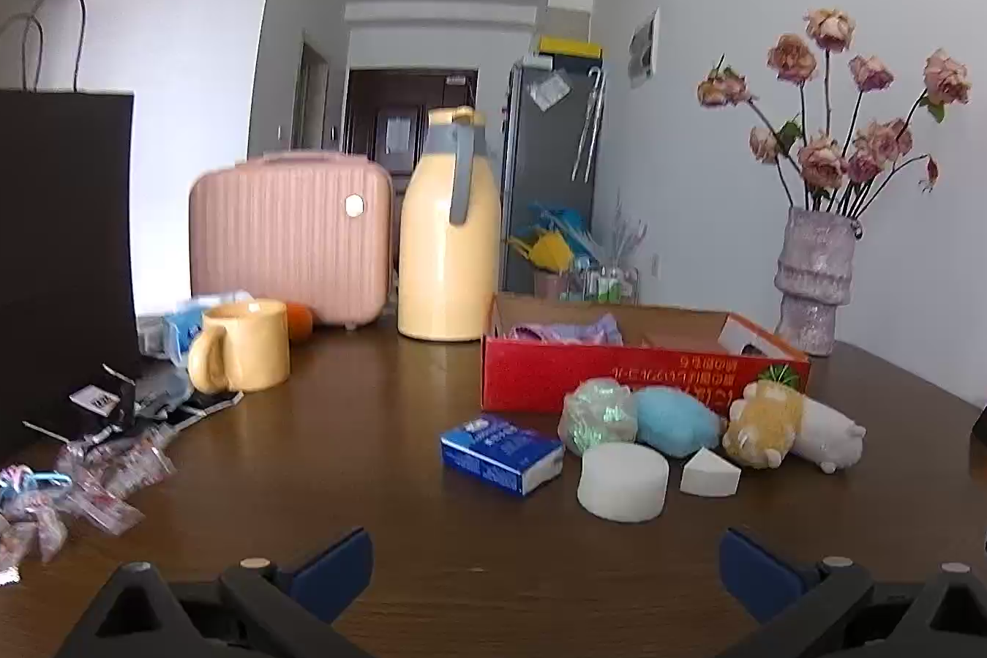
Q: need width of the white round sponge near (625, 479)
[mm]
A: 56 millimetres
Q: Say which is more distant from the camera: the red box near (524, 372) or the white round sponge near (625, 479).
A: The red box
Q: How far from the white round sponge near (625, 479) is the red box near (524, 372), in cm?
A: 17.5 centimetres
